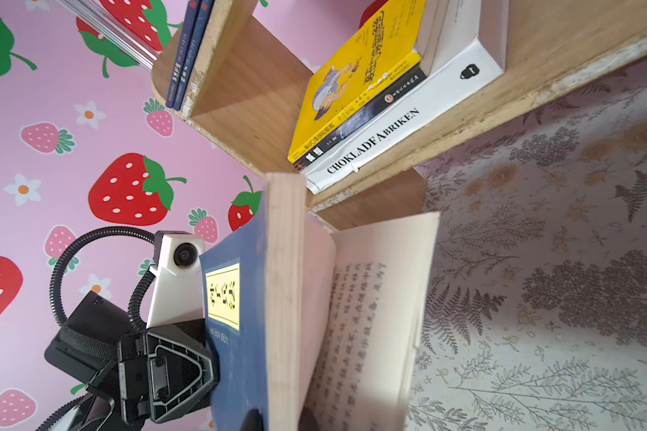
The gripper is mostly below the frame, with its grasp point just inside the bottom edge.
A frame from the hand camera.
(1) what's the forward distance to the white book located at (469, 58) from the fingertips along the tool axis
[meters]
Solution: around 0.22m
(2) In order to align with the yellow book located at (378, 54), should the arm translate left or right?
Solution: right
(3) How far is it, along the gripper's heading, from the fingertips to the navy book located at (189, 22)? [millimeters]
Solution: around 268mm
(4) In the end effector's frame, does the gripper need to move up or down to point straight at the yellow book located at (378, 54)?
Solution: up
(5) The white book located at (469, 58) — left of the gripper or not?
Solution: no
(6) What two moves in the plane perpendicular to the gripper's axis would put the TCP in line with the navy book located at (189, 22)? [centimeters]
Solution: left: 8cm, then up: 14cm
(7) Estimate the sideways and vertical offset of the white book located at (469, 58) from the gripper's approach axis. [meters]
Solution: right: 0.15m, then up: 0.11m
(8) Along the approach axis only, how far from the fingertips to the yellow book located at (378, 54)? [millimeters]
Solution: around 312mm
